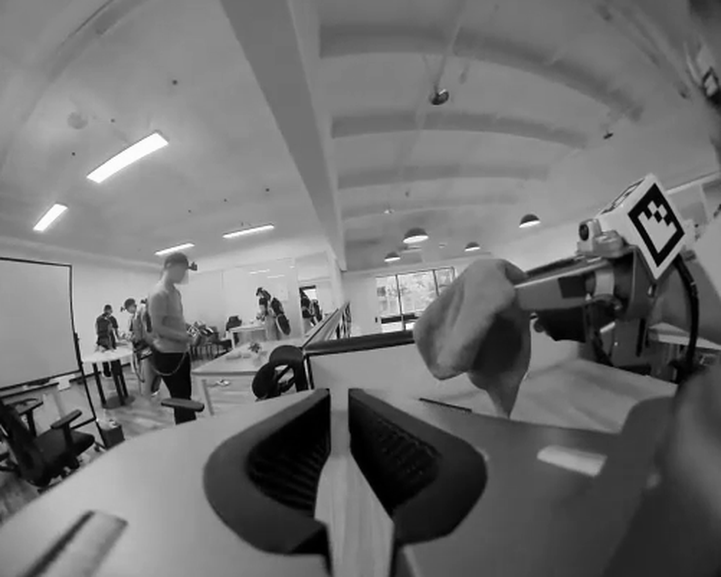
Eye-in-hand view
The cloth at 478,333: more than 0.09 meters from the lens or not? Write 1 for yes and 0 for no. 1
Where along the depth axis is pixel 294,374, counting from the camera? 0.8 meters
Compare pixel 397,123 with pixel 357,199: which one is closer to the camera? Pixel 397,123
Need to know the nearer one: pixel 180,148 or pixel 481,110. Pixel 180,148
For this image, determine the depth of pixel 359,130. 3.0 meters
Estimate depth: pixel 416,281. 6.7 meters
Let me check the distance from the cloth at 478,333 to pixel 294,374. 0.8 meters
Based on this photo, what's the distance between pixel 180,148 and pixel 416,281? 6.6 meters
